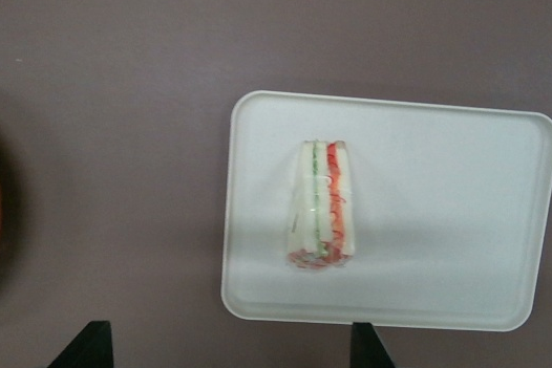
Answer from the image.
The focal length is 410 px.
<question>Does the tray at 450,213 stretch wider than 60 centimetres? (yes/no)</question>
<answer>No</answer>
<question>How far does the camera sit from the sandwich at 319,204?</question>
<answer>It's 40.4 centimetres away.</answer>
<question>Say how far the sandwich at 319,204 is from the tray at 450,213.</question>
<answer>~18.6 centimetres</answer>
